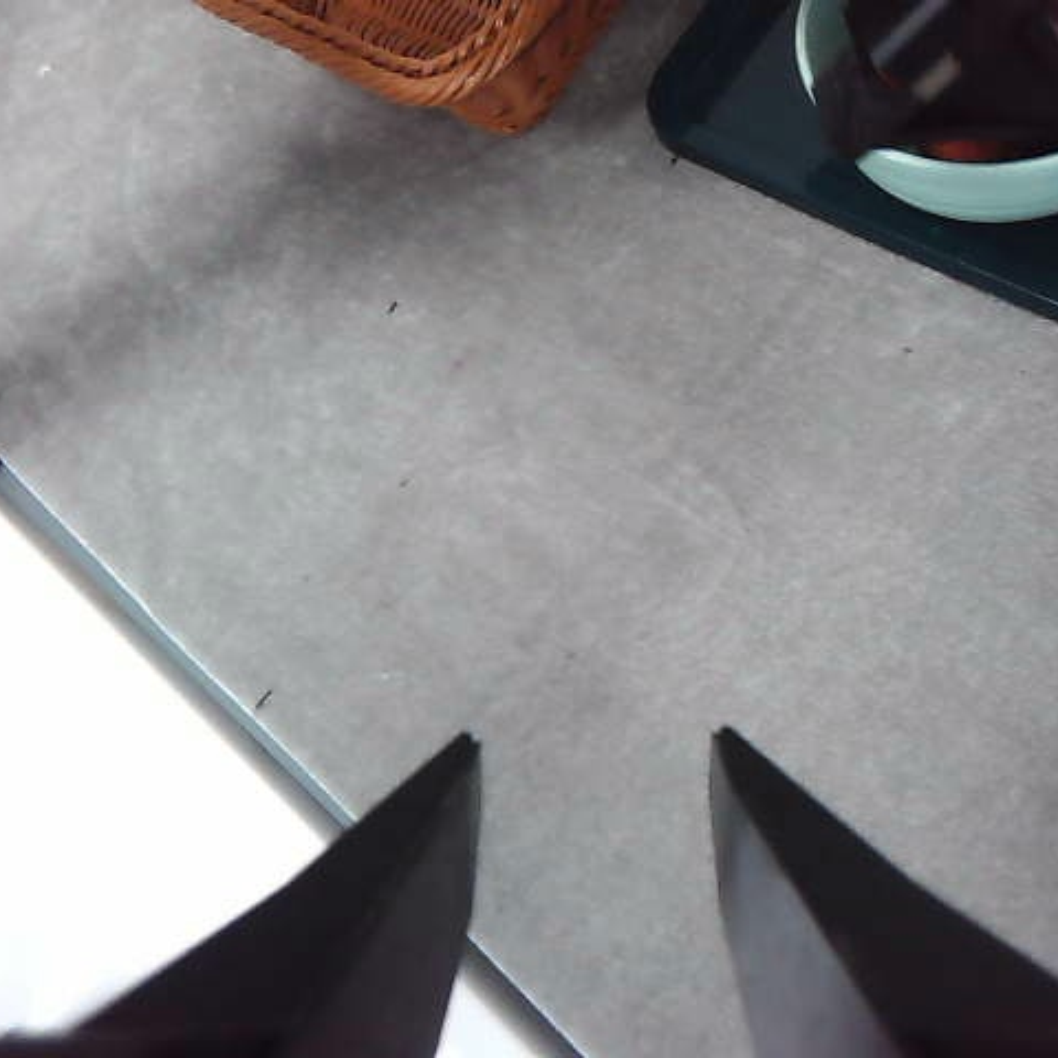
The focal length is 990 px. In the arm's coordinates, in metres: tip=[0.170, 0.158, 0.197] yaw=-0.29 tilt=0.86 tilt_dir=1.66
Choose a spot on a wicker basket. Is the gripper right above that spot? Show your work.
Wicker basket: pixel (492, 60)
Spot straight below the gripper: (837, 872)
Error right in the picture ≈ -0.079 m
Error up in the picture ≈ 0.252 m
Picture right, in the arm's axes = (cos(yaw), sin(yaw)) = (cos(-0.29), sin(-0.29)) = (0.958, -0.286)
Picture up, in the arm's axes = (-sin(yaw), cos(yaw)) = (0.286, 0.958)
Move = error right × picture right + error up × picture up = -0.079 × (0.958, -0.286) + 0.252 × (0.286, 0.958) = (-0.004, 0.264) m
Goal = tip + move = (0.170, 0.158) + (-0.004, 0.264) = (0.166, 0.422) m
Length of the move = √((-0.004)² + 0.264²) = 0.264 m
Lined up (within 0.02 m)? 0.264 ≥ 0.02, so no
